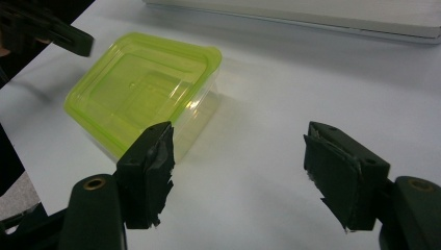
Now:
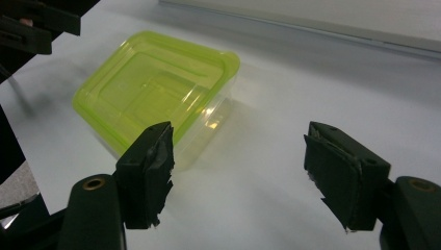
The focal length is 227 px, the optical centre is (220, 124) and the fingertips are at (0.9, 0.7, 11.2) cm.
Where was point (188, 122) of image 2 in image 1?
[174, 116]
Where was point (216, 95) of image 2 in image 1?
[201, 89]
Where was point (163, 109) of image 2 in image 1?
[154, 107]
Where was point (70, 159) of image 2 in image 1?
[65, 162]
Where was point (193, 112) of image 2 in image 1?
[179, 106]
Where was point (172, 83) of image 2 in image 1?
[158, 81]
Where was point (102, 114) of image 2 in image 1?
[93, 114]
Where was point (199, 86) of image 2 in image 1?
[184, 82]
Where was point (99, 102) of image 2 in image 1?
[90, 104]
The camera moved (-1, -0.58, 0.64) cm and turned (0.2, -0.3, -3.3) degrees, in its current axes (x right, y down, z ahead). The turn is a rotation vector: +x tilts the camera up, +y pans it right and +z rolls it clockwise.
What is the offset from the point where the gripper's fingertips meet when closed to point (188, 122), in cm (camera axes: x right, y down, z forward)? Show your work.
Same point in image 1: (174, 116)
Lens distortion: small
With the camera's turn undone = (174, 116) rotated by (-0.2, 0.3, 3.3) degrees = (176, 114)
Shift in x = 176 - 188 = -12 px
Pixels from centre = 176 - 220 = -44 px
Depth = (focal length * move right - pixels from centre * move ahead) / shift = (227 * (-1) - (-44) * 0.64) / (-12) = (-227 - (-28.16)) / (-12) = -198.84 / (-12) = 16.6 cm
Right of the camera = (x - centre x) * depth / focal length = (188 - 220) * 16.6 / 227 = -2.3 cm
Down from the camera = (y - centre y) * depth / focal length = (122 - 124) * 16.6 / 227 = -0.1 cm
Offset = (right, down, depth) - fingertips = (-2.3, -0.1, 16.6) - (0.9, 0.7, 11.2) = (-3.2, -0.8, 5.4) cm
Is that point where the fingertips would close? no
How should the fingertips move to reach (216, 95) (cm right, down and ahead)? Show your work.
Same point in image 1: (201, 89)
Lens distortion: small
With the camera's turn undone = (201, 89) rotated by (-0.2, 0.3, 3.3) degrees = (204, 89)
Shift in x = 204 - 216 = -12 px
Pixels from centre = 204 - 220 = -16 px
Depth = (focal length * move right - pixels from centre * move ahead) / shift = (227 * (-1) - (-16) * 0.64) / (-12) = (-227 - (-10.24)) / (-12) = -216.76 / (-12) = 18.1 cm
Right of the camera = (x - centre x) * depth / focal length = (216 - 220) * 18.1 / 227 = -0.3 cm
Down from the camera = (y - centre y) * depth / focal length = (95 - 124) * 18.1 / 227 = -2.3 cm
Offset = (right, down, depth) - fingertips = (-0.3, -2.3, 18.1) - (0.9, 0.7, 11.2) = (-1.2, -3.0, 6.9) cm
Is that point where the fingertips would close? no
